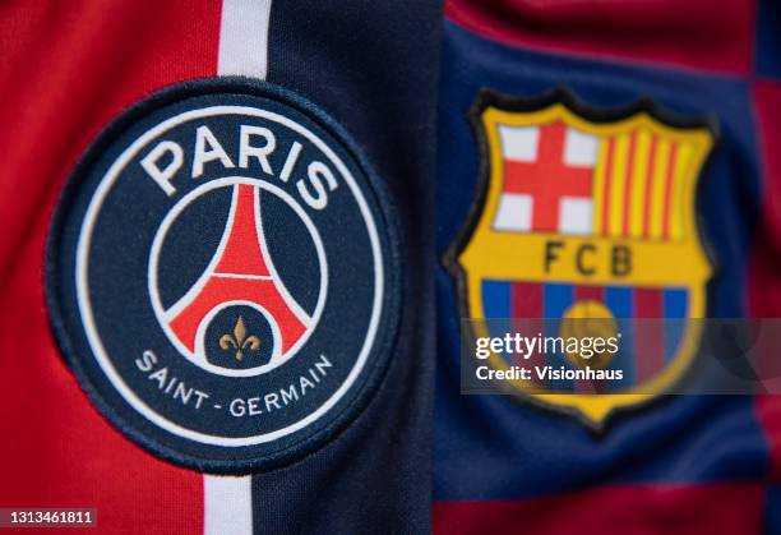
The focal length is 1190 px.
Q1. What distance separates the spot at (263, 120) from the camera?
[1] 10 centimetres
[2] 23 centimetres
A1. [2]

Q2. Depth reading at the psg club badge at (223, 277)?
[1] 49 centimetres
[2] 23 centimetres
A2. [2]

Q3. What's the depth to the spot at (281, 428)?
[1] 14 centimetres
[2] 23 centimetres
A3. [2]

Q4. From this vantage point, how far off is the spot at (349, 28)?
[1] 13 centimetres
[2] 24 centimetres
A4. [2]

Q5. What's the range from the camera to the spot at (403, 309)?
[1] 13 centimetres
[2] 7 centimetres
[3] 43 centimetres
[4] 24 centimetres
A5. [4]

